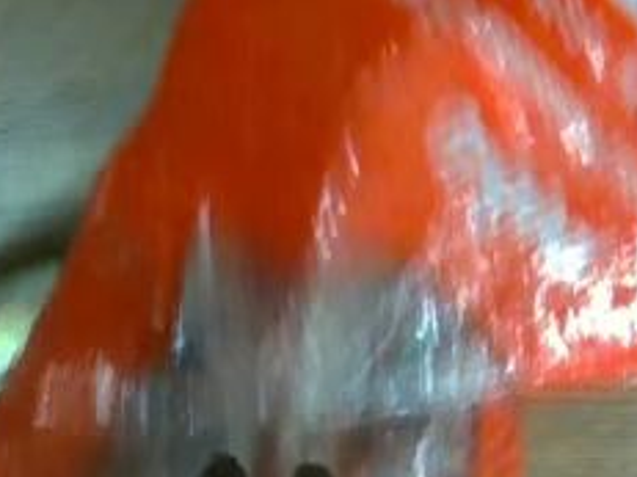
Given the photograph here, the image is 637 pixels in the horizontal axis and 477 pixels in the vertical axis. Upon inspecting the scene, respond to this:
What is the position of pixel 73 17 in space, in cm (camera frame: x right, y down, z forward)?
(-4.2, -3.8, 14.9)

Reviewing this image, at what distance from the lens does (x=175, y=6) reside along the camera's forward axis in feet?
0.47

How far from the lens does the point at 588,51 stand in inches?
4.66

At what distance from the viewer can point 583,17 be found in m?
0.12

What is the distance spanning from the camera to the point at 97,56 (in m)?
0.15

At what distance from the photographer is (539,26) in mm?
118

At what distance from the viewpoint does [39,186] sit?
0.551ft

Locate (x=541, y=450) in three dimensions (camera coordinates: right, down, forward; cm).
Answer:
(4.3, 4.1, 18.0)

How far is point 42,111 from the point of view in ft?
0.52

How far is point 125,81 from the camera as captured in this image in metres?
0.15

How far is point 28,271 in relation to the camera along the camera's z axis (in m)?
0.18
